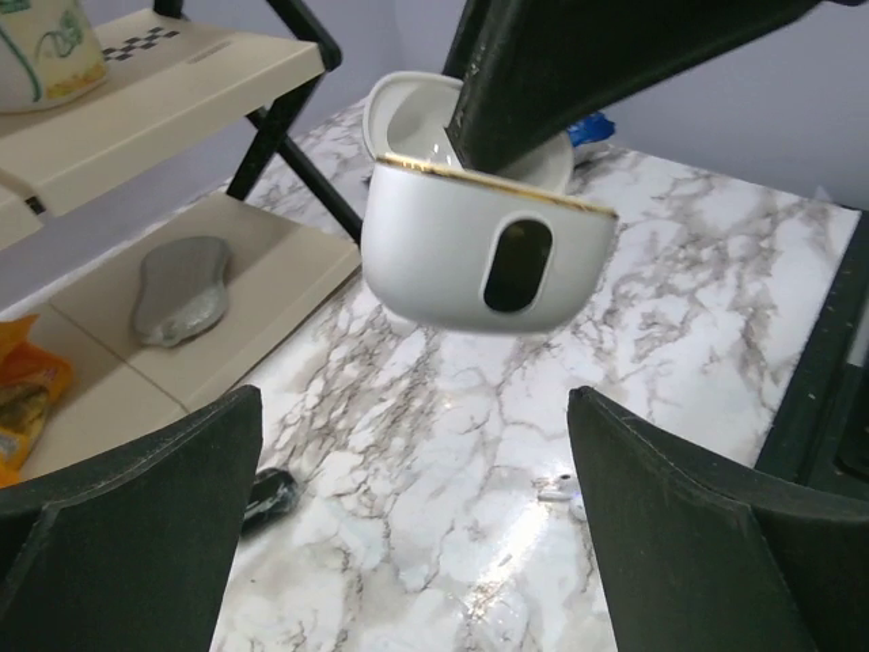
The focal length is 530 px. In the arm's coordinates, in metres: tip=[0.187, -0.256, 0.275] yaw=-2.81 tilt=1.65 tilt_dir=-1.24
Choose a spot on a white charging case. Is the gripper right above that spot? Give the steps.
White charging case: pixel (469, 250)
Where the gripper would land: (415, 399)
Offset right in the image ≈ 0.016 m
Offset up in the image ≈ -0.015 m (as if seen from straight overhead; perspective puts the point's pixel above the landing spot)
Image right, in the arm's axes = (cos(yaw), sin(yaw)) = (cos(-2.81), sin(-2.81)) = (-0.946, -0.326)
Image up, in the arm's axes = (-sin(yaw), cos(yaw)) = (0.326, -0.946)
Move = offset right × image right + offset up × image up = 0.016 × (-0.946, -0.326) + (-0.015) × (0.326, -0.946) = (-0.020, 0.009) m
Goal = tip + move = (0.187, -0.256) + (-0.020, 0.009) = (0.167, -0.247) m
Length of the move = √((-0.020)² + 0.009²) = 0.022 m
Lined up (within 0.02 m)? 0.022 ≥ 0.02, so no
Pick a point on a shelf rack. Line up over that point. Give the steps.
Shelf rack: pixel (185, 78)
Where the gripper would land: (415, 399)
Offset right in the image ≈ -0.189 m
Offset up in the image ≈ 0.326 m
Image right, in the arm's axes = (cos(yaw), sin(yaw)) = (cos(-2.81), sin(-2.81)) = (-0.946, -0.326)
Image up, in the arm's axes = (-sin(yaw), cos(yaw)) = (0.326, -0.946)
Move = offset right × image right + offset up × image up = -0.189 × (-0.946, -0.326) + 0.326 × (0.326, -0.946) = (0.285, -0.247) m
Goal = tip + move = (0.187, -0.256) + (0.285, -0.247) = (0.472, -0.503) m
Length of the move = √(0.285² + (-0.247)²) = 0.377 m
Lined up before the move (within 0.02 m)? 0.377 ≥ 0.02, so no
